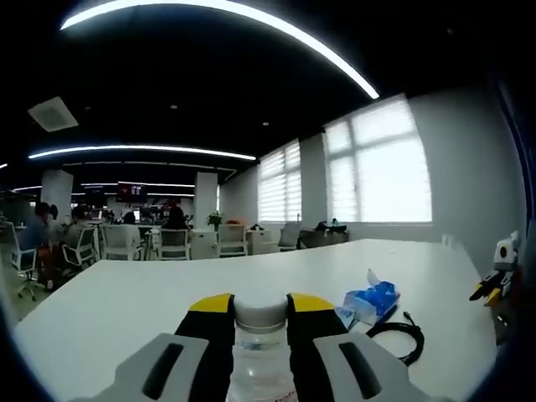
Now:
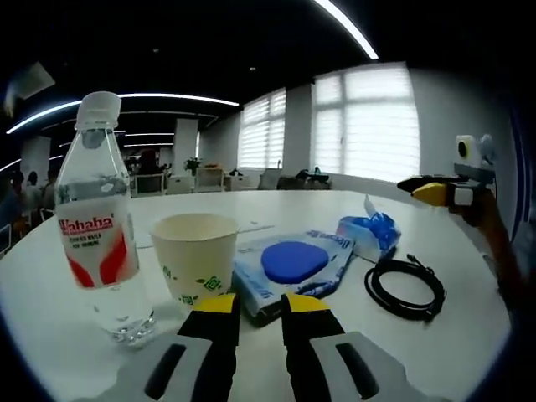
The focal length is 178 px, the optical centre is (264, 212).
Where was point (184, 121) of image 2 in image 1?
[204, 175]
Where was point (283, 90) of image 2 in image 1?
[296, 142]
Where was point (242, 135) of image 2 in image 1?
[261, 189]
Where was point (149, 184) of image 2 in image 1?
[173, 239]
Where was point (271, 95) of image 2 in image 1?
[285, 147]
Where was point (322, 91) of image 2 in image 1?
[332, 140]
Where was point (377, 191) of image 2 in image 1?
[394, 234]
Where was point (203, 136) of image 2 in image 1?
[222, 190]
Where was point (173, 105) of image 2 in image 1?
[193, 158]
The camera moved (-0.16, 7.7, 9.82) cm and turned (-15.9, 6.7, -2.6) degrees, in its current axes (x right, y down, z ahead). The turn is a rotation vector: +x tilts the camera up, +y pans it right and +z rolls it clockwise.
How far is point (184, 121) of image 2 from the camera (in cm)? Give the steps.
In image 1: (204, 175)
Lens distortion: too large to triangulate
Estimated depth ≈ 491.4 cm
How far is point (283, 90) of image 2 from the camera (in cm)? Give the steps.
In image 1: (296, 142)
Lens distortion: too large to triangulate
Estimated depth ≈ 317.2 cm
